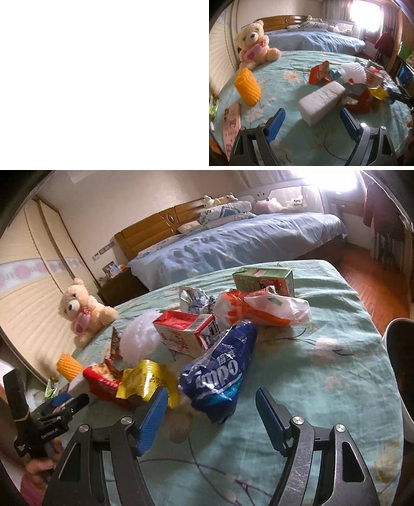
How far off is the point at x=241, y=349 from the blue tissue pack at x=222, y=361? Report lengths in cm. Round it. 2
How far off is the red milk carton at x=186, y=331 from the point at x=113, y=338? Report lengths in cm. Round it. 18
How far off is the point at x=138, y=265 from the point at x=281, y=438? Report lengths in cm. Round it. 147
How far off is the point at x=176, y=465 from the point at x=140, y=260? Report lengths in cm. Round it. 175
